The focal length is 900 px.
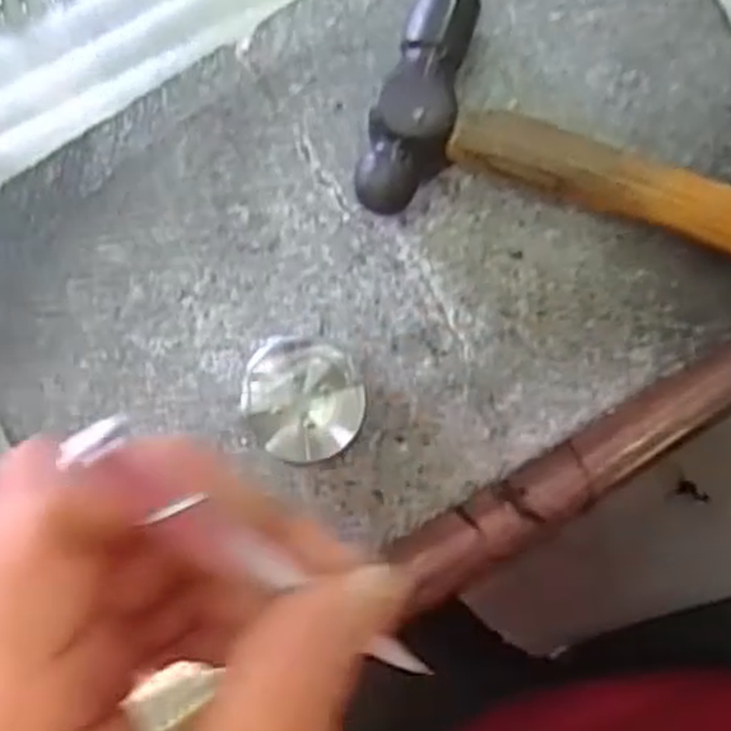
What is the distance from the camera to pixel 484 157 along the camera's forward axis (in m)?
0.251

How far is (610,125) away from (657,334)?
62 mm

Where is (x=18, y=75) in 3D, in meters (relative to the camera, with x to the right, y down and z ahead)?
(-0.127, -0.106, 0.316)

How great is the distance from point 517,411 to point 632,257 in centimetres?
5.5

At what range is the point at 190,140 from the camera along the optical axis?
263 mm

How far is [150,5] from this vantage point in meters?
0.314

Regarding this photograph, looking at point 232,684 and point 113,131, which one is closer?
point 232,684

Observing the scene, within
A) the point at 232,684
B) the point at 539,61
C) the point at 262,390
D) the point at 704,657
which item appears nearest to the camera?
the point at 232,684

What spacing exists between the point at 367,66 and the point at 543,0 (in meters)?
0.054

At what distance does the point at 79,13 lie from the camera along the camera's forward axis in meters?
0.316

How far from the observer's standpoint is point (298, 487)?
26.2 cm

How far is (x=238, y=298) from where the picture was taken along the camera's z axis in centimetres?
26.3

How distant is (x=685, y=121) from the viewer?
270mm

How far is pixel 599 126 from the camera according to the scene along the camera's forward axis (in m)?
0.270

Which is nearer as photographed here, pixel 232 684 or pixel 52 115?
pixel 232 684

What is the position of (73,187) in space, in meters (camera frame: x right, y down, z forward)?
(-0.087, -0.053, 0.261)

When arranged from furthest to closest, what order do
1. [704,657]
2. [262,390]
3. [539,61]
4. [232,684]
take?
[704,657], [539,61], [262,390], [232,684]

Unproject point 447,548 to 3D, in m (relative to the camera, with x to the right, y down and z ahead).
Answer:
(0.028, 0.064, 0.323)

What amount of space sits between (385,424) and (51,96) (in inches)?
6.79

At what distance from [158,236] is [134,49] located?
93mm

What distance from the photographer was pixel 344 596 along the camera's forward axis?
0.152 metres

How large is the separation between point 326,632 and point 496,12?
19.4 cm
